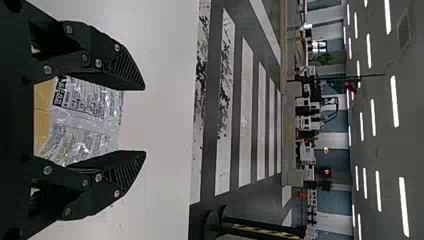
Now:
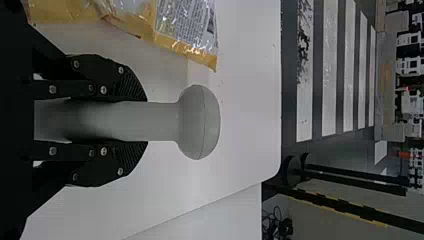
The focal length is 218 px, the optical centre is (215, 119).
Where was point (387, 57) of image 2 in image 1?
[289, 115]
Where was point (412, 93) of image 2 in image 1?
[306, 144]
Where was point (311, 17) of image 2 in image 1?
[231, 80]
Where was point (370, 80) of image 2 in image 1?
[277, 133]
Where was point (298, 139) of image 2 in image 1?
[216, 192]
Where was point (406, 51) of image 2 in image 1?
[301, 111]
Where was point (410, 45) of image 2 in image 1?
[303, 106]
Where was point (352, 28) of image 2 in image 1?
[263, 90]
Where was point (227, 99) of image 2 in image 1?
[128, 219]
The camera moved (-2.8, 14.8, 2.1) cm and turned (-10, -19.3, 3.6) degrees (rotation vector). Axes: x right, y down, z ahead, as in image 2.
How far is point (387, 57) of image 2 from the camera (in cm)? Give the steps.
Same point in image 1: (289, 115)
Lens distortion: small
Without the rotation = (289, 115) rotated by (10, 19.3, -3.6) degrees = (387, 63)
Shift in y = 63 − 57 = 6 px, too small to triangulate
Depth by eye ≈ 568.5 cm
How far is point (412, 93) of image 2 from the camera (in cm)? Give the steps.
Same point in image 1: (306, 144)
Lens distortion: small
Without the rotation = (306, 144) rotated by (10, 19.3, -3.6) degrees = (411, 97)
Shift in y = 97 − 93 = 4 px, too small to triangulate
Depth by eye ≈ 681.0 cm
